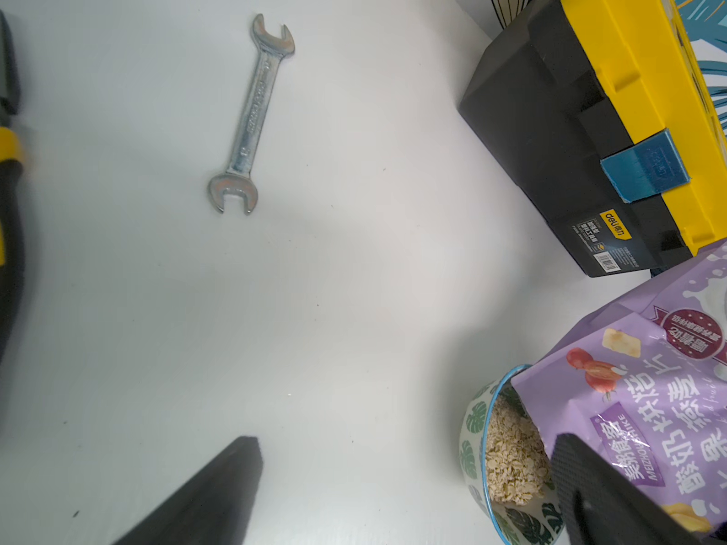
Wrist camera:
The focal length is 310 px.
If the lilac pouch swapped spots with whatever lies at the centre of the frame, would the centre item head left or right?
right

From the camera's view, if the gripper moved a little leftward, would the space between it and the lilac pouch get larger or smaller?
larger

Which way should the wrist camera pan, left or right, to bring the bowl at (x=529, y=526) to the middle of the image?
right

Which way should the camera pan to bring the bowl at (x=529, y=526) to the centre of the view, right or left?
right

